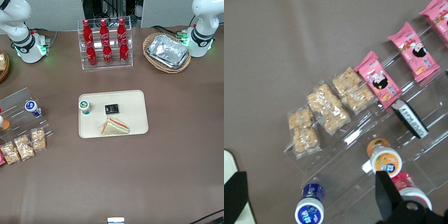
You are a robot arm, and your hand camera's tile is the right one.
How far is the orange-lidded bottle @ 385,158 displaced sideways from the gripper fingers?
Close to 114mm right.
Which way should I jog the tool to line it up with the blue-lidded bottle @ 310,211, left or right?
Left.
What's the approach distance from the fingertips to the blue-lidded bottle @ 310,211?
Still 237mm.
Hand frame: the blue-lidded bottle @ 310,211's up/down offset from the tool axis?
That's 196mm down, gripper frame.
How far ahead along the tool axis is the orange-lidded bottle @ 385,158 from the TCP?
Close to 232mm.
